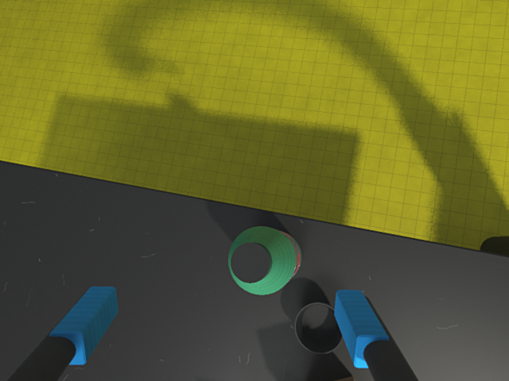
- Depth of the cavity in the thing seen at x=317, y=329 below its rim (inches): 1.0
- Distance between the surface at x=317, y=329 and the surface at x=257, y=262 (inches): 6.5
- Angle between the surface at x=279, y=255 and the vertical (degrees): 29
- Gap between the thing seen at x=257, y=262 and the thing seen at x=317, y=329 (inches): 1.2
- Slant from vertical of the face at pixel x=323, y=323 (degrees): 90
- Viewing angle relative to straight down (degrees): 15
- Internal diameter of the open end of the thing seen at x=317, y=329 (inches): 1.9
